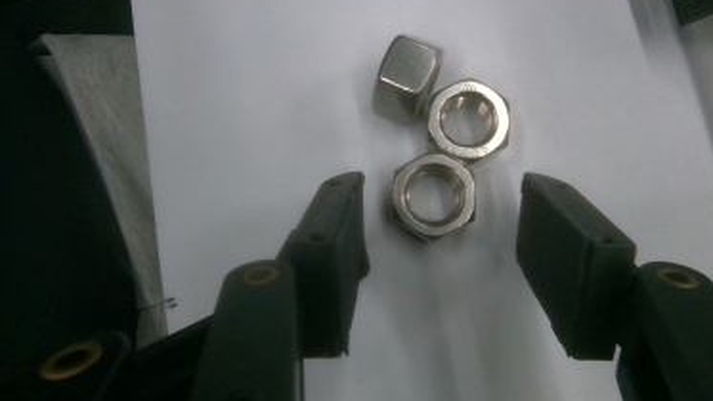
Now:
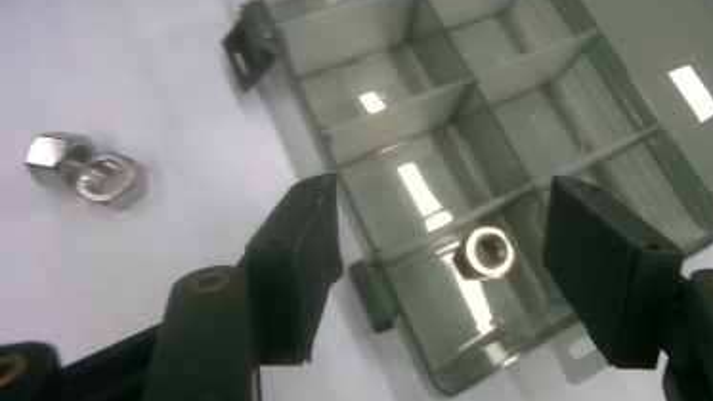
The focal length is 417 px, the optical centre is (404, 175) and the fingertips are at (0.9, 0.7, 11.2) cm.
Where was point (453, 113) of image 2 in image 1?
out of view
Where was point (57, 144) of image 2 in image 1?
[429, 57]
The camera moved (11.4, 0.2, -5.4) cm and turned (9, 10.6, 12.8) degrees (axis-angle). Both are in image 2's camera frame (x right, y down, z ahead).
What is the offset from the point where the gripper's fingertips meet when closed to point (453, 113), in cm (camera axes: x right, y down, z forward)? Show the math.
Match in image 1: out of view, so can't triangulate
Depth by eye ≈ 19.1 cm
Right of the camera = (x - centre x) * depth / focal length = (453 - 404) * 19.1 / 417 = 2.2 cm
Down from the camera = (y - centre y) * depth / focal length = (113 - 175) * 19.1 / 417 = -2.8 cm
From the fingertips = (right, down, depth) - fingertips = (2.2, -2.8, 19.1) - (0.9, 0.7, 11.2) = (1.3, -3.5, 7.9) cm
Would closing now pinch that exact spot? no
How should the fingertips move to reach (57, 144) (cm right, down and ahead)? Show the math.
Match in image 1: (429, 57)
Lens distortion: small
Corrected for the turn = (429, 57) rotated by (-9, -10.6, -12.8) degrees = (333, 130)
Shift in x = 333 - 57 = 276 px
Pixels from centre = 333 - 404 = -71 px
Depth = (focal length * move right - pixels from centre * move ahead) / shift = (417 * 11.4 - (-71) * (-5.4)) / 276 = (4753.8 - 383.4) / 276 = 4370.4 / 276 = 15.8 cm
Right of the camera ≈ -13.3 cm
Down from the camera ≈ -1.2 cm
From the fingertips = (right, down, depth) - fingertips = (-13.3, -1.2, 15.8) - (0.9, 0.7, 11.2) = (-14.2, -1.9, 4.6) cm
Would closing now pinch that exact spot? no
